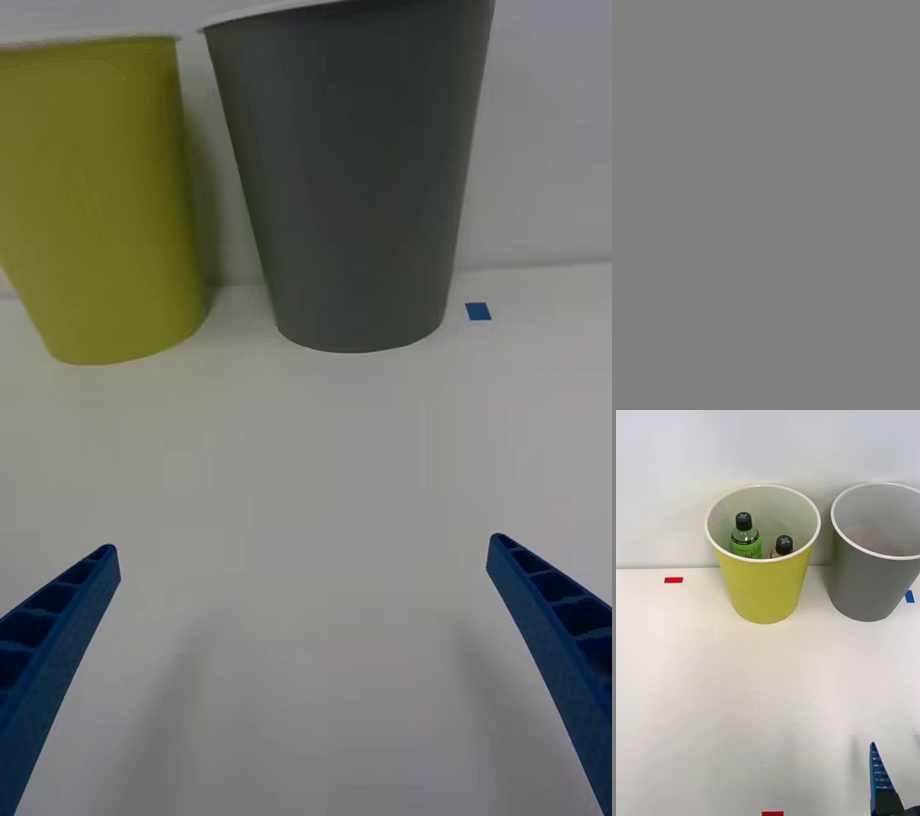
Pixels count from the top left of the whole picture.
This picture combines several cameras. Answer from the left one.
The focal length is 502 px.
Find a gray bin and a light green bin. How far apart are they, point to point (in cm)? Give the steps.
Gray bin: at (350, 177), depth ≈ 32.4 cm
Light green bin: at (103, 190), depth ≈ 35.7 cm
Difference in the image plane ≈ 17.4 cm
Depth difference = 35.7 - 32.4 = 3.3 cm
Distance = sqrt(difference in the image plane^2 + depth difference^2) = sqrt(17.4^2 + 3.3^2) = 17.7 cm
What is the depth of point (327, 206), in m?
0.339
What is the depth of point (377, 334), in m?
0.399
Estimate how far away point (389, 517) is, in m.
0.263
